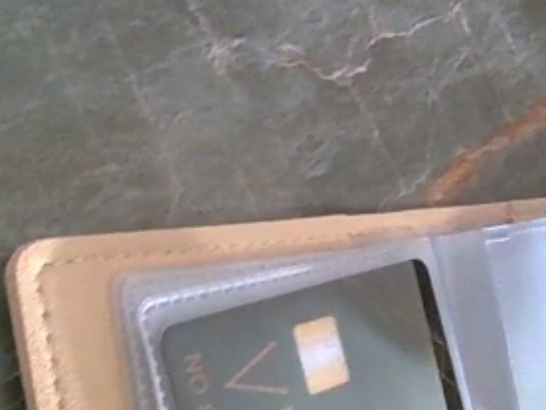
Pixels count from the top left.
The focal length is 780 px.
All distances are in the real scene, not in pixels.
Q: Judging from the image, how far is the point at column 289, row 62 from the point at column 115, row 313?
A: roughly 0.057 metres
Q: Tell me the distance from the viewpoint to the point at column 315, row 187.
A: The point at column 315, row 187 sits about 0.139 metres away.
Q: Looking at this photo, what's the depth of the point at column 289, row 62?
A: That's 0.142 metres.
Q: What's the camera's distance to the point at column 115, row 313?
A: It's 0.111 metres away.
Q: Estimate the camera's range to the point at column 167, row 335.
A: 0.114 metres.
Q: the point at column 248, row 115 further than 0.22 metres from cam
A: No.
